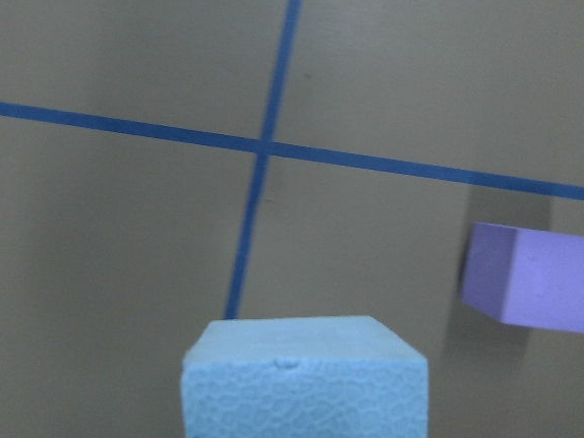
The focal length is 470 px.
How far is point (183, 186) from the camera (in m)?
0.332
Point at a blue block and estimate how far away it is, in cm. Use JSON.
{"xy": [291, 377], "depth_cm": 10.7}
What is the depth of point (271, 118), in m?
0.332
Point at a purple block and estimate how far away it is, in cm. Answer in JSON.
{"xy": [524, 274], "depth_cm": 27.1}
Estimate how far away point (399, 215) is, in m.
0.335
